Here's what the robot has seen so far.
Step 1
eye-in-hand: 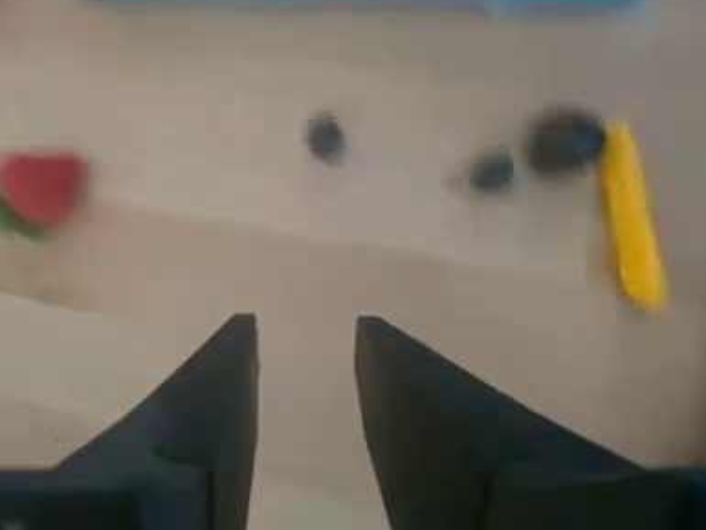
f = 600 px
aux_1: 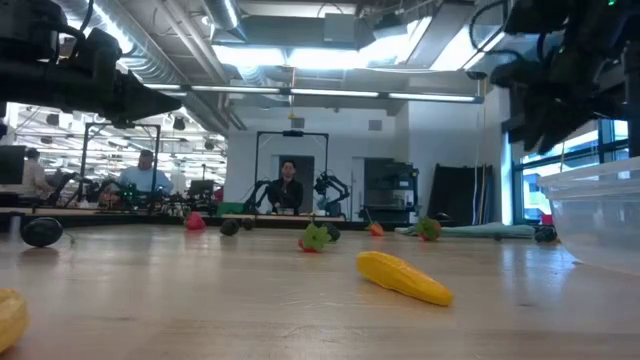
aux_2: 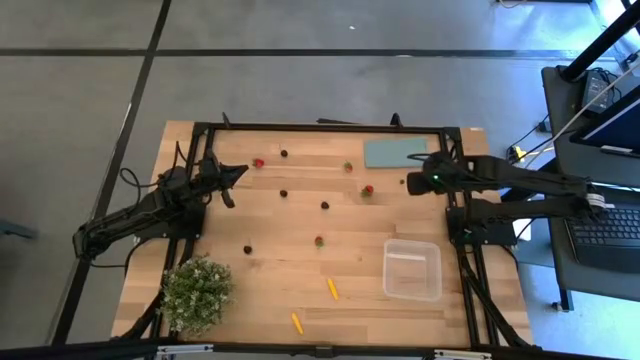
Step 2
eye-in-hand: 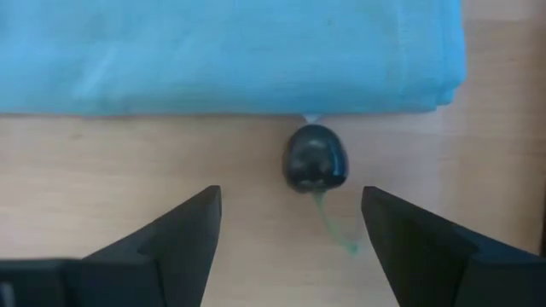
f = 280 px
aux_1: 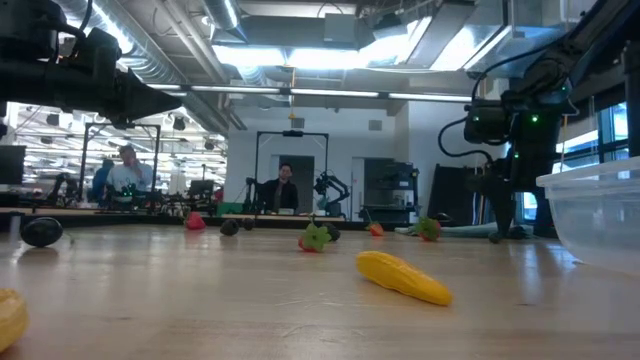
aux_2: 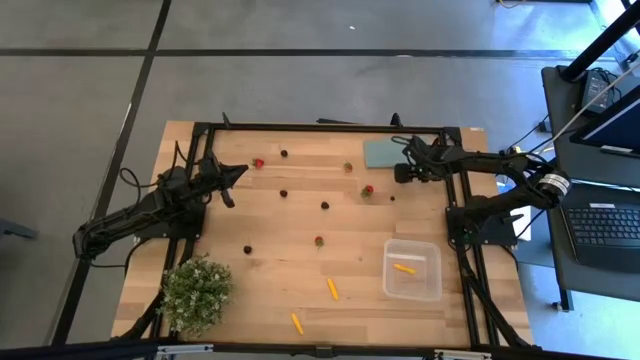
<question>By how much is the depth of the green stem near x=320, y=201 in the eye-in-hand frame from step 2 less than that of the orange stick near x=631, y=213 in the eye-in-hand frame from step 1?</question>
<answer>11.1 centimetres</answer>
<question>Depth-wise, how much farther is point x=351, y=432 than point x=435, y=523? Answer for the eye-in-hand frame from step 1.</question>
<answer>16.8 centimetres</answer>
